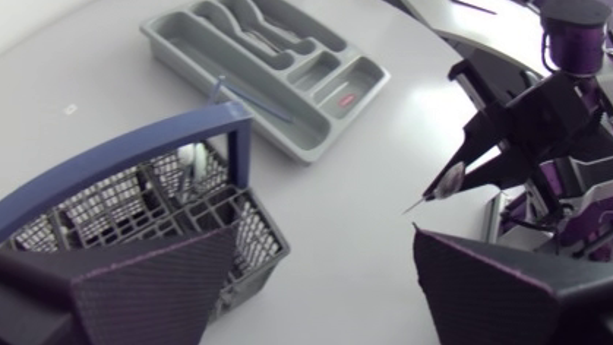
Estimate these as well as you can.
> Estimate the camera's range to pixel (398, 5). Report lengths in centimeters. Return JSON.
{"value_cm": 104.7}
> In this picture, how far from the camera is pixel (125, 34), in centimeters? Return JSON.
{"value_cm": 50.7}
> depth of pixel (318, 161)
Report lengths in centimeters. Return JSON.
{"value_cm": 46.3}
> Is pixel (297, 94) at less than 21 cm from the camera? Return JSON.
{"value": false}
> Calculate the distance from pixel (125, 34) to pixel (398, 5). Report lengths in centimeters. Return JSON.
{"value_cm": 92.6}
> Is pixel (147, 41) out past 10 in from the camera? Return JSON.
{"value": true}
